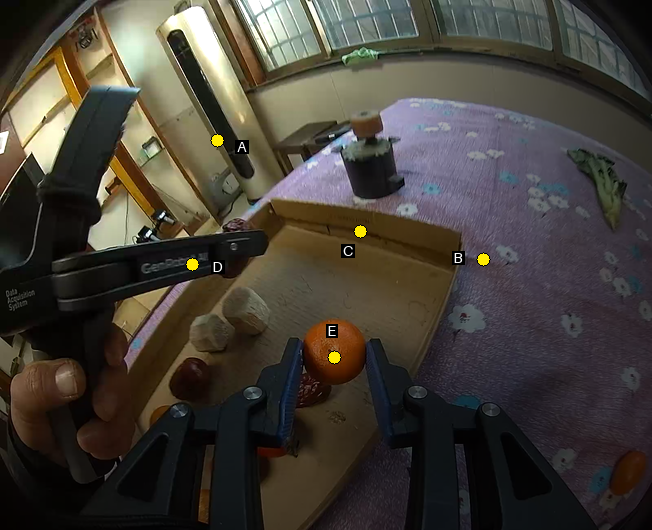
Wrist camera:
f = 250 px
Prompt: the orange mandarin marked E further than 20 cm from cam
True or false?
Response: False.

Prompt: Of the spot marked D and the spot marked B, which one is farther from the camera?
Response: The spot marked B.

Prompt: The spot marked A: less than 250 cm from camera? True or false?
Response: True.

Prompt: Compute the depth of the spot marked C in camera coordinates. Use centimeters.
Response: 21.8 cm.

